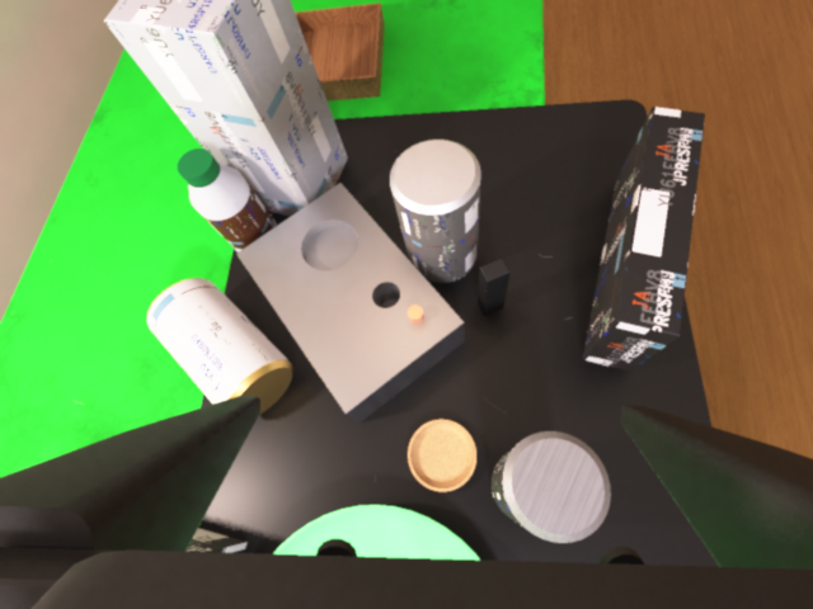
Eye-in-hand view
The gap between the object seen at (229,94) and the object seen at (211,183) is 0.005 meters.
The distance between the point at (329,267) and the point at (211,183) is 0.118 meters.
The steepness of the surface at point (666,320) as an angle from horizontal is 0 degrees.
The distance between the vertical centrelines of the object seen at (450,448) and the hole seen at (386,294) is 0.129 meters.
